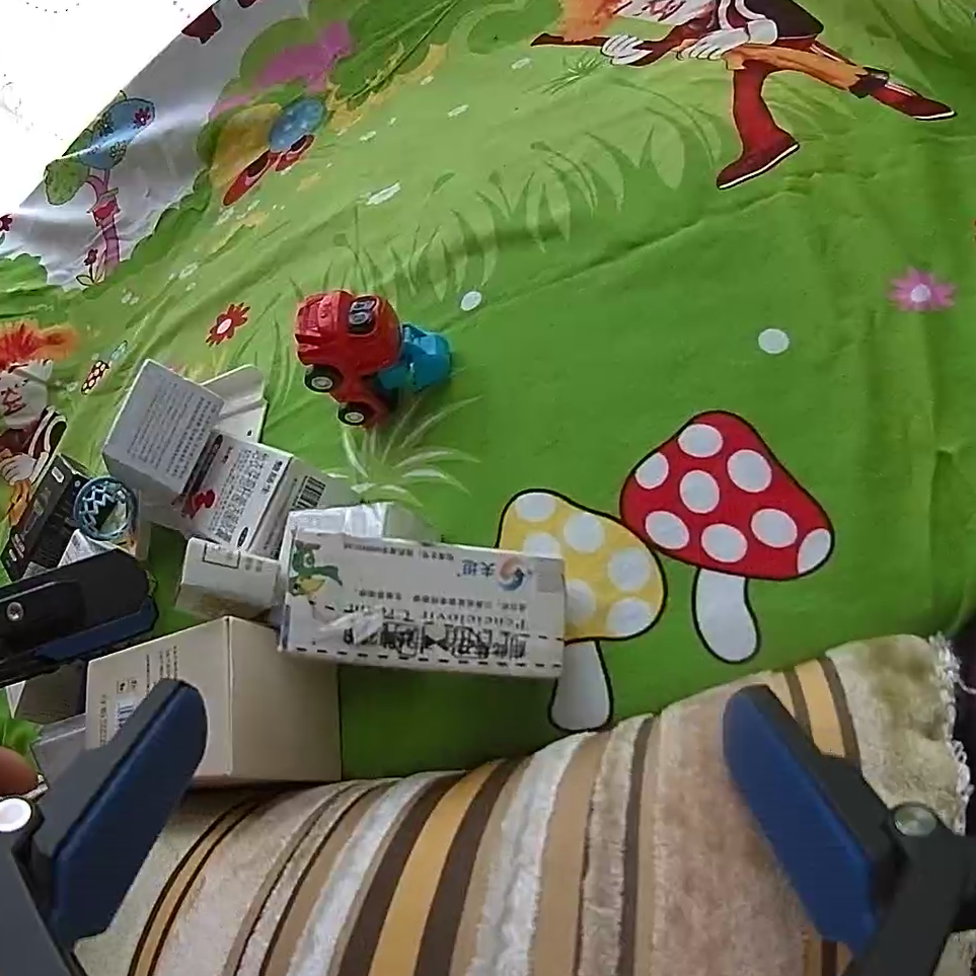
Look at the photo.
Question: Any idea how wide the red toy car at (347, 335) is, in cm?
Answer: Looks like 3.6 cm.

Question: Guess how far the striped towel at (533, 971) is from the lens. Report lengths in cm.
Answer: It's roughly 8.8 cm from the lens.

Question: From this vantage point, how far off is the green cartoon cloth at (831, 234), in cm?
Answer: About 17.2 cm from the camera.

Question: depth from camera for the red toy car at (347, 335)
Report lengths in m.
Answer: Estimated at 0.209 m.

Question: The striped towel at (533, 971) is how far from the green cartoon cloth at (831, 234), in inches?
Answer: Around 8.8 in, point to point.

